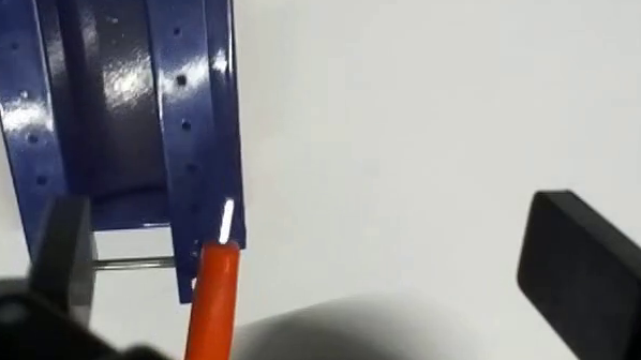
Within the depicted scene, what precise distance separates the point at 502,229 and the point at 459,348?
0.289 feet

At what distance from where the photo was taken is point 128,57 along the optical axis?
394 millimetres

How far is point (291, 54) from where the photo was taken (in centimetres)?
44.3

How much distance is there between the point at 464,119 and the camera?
47.2cm

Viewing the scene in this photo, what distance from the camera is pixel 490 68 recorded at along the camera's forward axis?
46.2 cm

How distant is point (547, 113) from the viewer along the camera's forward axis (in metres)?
0.48

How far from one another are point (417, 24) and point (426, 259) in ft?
0.48

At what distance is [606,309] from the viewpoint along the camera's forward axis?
140mm

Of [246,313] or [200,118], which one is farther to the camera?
[246,313]

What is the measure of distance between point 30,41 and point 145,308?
195 millimetres

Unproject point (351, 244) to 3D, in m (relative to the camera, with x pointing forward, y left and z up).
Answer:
(0.494, -0.018, -0.040)

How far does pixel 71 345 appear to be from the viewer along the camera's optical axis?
0.10m

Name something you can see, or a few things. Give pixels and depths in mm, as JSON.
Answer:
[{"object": "blue rack", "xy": [105, 62], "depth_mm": 394}]

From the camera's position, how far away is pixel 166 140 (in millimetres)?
383

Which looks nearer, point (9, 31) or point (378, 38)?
point (9, 31)

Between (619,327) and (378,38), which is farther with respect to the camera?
(378,38)

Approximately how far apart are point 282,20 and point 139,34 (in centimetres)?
8.4

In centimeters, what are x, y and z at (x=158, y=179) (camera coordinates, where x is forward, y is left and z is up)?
(42.2, 8.9, 0.0)
